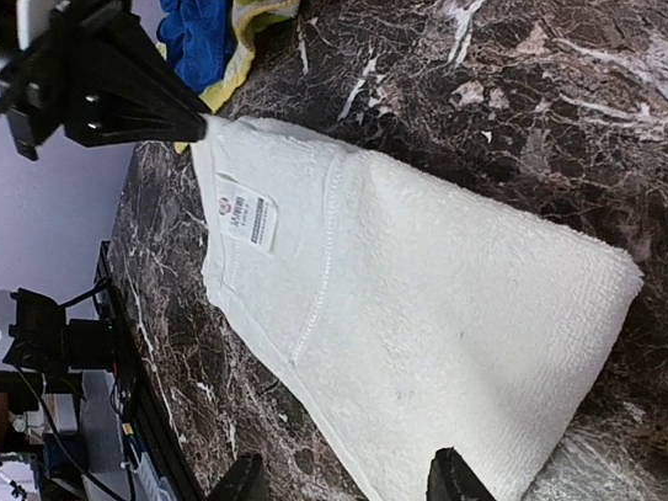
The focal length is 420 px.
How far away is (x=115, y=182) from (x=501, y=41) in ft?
1.966

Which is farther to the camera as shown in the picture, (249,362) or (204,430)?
(204,430)

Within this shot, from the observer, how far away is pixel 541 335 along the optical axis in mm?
114

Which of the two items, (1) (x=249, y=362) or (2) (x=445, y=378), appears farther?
(1) (x=249, y=362)

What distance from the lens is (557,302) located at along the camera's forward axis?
110 mm

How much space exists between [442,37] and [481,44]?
23 mm

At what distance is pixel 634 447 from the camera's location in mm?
100

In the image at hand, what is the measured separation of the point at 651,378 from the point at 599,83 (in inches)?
4.02

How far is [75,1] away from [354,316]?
199 millimetres

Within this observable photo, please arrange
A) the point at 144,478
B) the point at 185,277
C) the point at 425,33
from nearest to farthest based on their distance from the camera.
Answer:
the point at 425,33 → the point at 185,277 → the point at 144,478

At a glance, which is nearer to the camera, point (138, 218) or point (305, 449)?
point (305, 449)

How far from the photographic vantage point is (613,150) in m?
0.118

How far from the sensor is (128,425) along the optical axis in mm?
438

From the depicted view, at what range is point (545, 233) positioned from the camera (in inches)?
4.52

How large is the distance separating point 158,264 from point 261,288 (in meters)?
0.215

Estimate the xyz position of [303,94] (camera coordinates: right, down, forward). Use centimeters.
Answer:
(-1.9, -9.7, 25.0)

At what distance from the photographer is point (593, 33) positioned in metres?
0.123

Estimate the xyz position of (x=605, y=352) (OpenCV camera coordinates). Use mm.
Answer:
(79, 30, 102)

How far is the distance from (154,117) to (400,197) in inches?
5.63

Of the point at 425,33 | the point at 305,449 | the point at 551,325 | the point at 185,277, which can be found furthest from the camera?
the point at 185,277

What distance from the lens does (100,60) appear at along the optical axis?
171 mm

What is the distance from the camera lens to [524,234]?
120mm

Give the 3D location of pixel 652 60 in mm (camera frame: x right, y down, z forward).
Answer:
(110, -66, 106)
